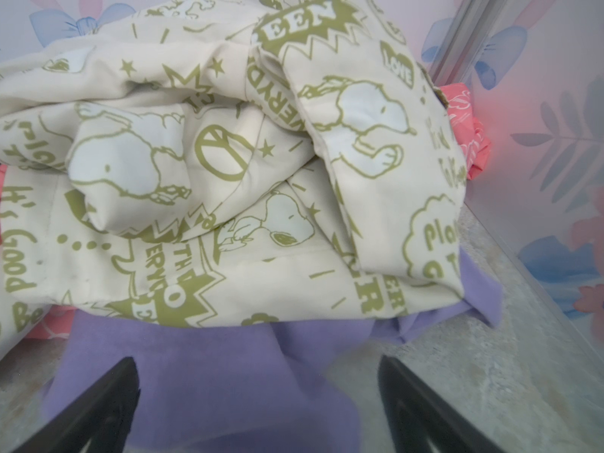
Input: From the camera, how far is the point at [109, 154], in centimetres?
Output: 7.7 centimetres
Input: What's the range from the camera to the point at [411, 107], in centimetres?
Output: 11.7 centimetres
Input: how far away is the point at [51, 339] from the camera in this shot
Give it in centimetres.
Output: 13.7 centimetres
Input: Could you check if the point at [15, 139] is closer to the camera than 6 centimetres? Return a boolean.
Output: false
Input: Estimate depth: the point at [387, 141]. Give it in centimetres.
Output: 10.7 centimetres
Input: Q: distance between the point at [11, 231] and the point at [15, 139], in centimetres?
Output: 3.7 centimetres
